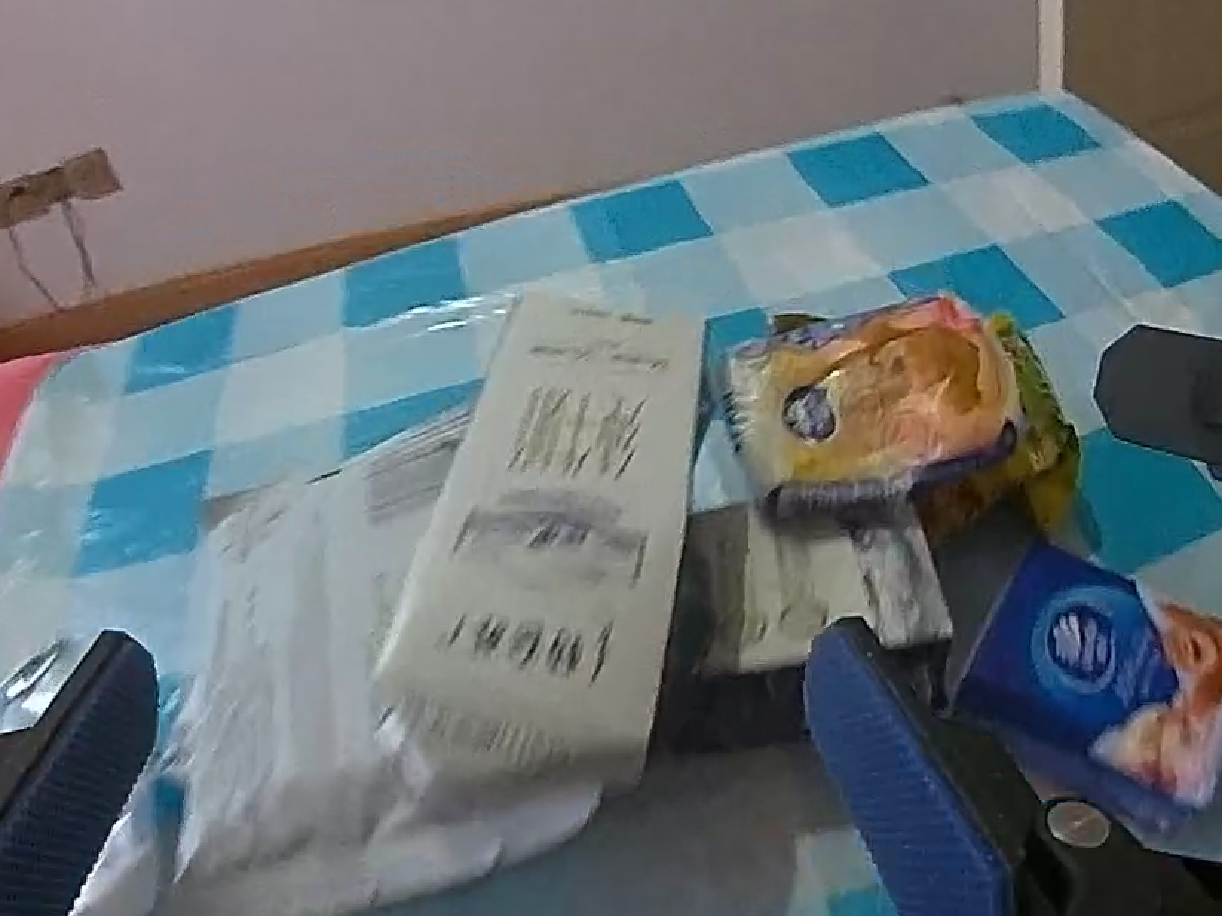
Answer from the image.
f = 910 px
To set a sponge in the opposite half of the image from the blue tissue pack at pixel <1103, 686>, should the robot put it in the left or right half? left
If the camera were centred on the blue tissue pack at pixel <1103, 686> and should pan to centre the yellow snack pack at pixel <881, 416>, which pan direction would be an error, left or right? right
